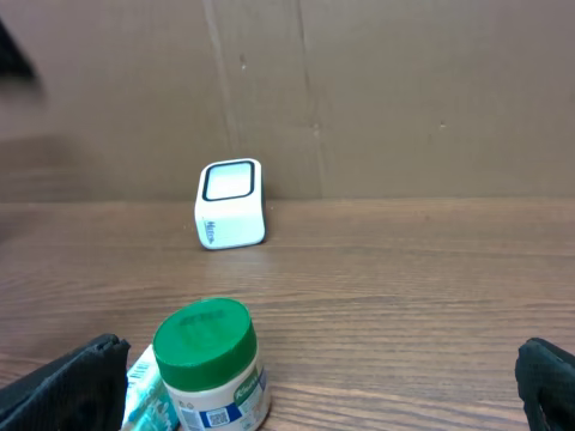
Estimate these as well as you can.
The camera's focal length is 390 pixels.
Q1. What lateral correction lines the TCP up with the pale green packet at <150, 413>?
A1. 124mm to the left

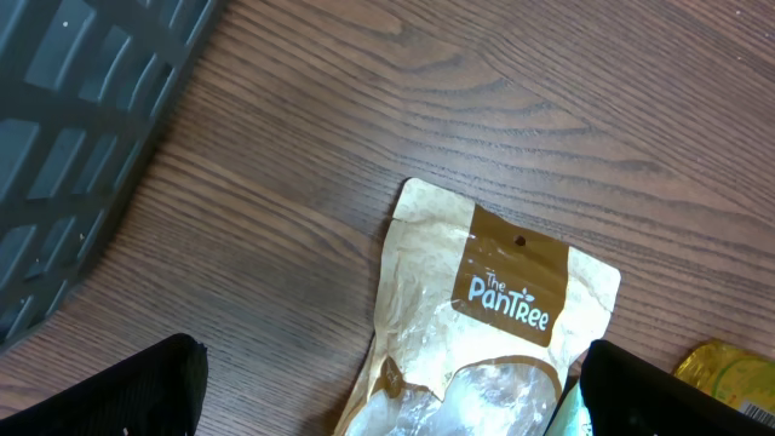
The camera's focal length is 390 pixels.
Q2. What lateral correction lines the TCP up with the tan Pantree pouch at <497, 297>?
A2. 60mm to the right

